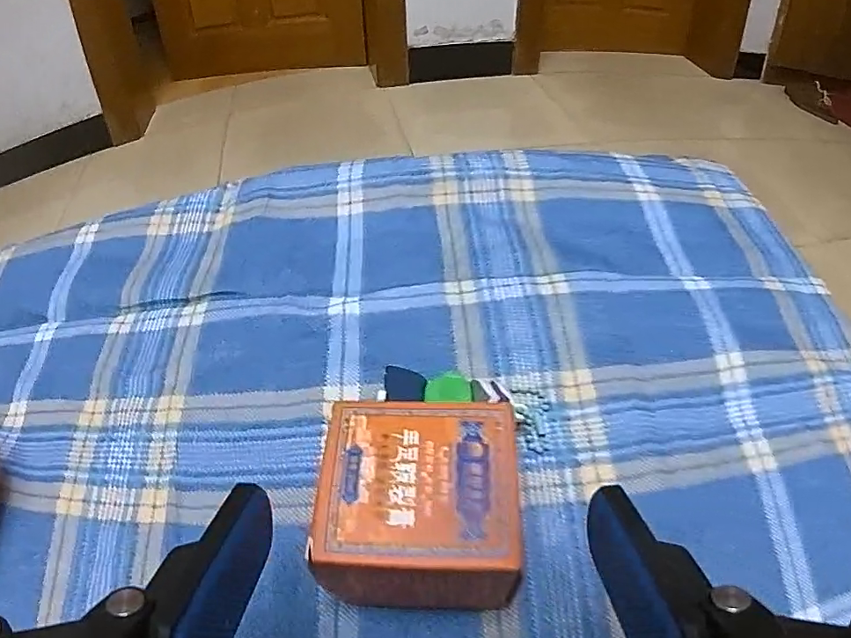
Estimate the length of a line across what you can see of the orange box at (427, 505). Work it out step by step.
Physical span ≈ 4.7 cm
Edge pixels: (315, 504), (518, 506)
Apparent span = √((518 - 315)² + (506 - 504)²) = 203 px
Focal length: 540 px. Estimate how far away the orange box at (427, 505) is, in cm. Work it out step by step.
Depth = focal length · physical span / apparent span = 540 · 4.7 / 203 = 12.5 cm
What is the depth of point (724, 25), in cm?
161.9
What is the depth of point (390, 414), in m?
0.134
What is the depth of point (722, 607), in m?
0.069
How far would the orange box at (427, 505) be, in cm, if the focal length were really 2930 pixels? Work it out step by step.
Depth = focal length · physical span / apparent span = 2930 · 4.7 / 203 = 67.8 cm
